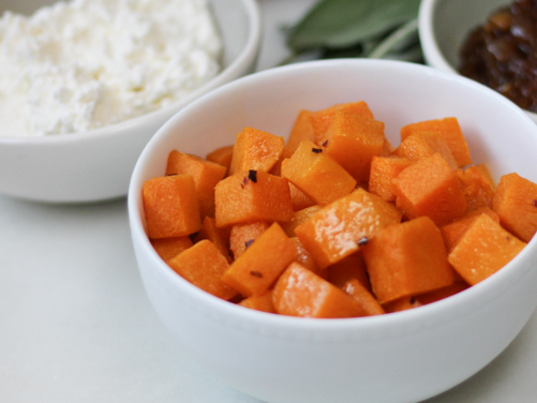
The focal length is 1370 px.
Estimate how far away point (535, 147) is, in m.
0.406
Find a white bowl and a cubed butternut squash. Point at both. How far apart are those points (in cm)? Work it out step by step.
White bowl: at (376, 340), depth ≈ 34.7 cm
Cubed butternut squash: at (345, 226), depth ≈ 37.1 cm
Offset in the image plane ≈ 2.7 cm
Depth offset = 37.1 − 34.7 = 2.4 cm
Straight-line distance = √(offset in the image plane² + depth offset²) = √(2.7² + 2.4²) = 3.6 cm
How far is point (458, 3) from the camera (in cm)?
52.0
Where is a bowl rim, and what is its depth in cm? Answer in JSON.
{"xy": [364, 322], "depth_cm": 34.6}
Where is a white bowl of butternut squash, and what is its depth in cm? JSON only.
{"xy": [347, 230], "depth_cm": 37.1}
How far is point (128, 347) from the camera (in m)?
0.413
